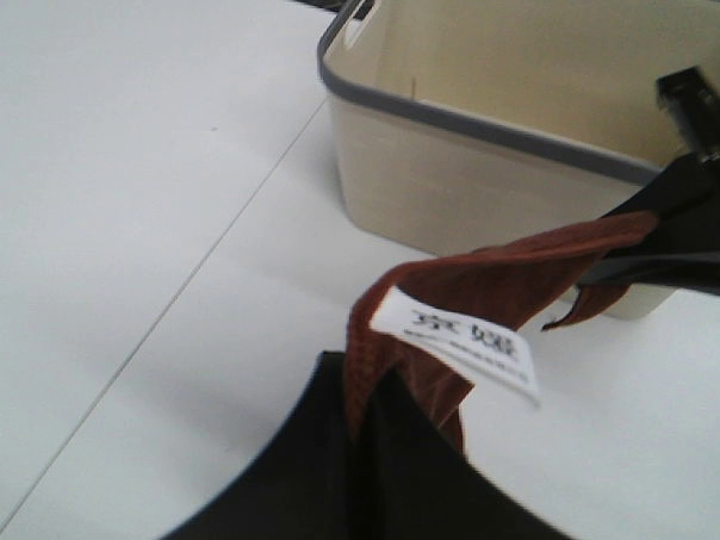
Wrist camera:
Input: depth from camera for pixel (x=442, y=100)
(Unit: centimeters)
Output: 71.0 cm.
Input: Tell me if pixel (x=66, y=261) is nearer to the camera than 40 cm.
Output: No.
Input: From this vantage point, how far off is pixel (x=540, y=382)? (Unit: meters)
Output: 0.534 m.
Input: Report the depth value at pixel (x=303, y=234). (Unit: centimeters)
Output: 61.8 cm.
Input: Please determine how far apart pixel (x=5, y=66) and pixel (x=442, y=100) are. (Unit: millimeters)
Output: 569 mm.
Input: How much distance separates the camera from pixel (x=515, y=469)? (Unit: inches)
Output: 19.5 in.
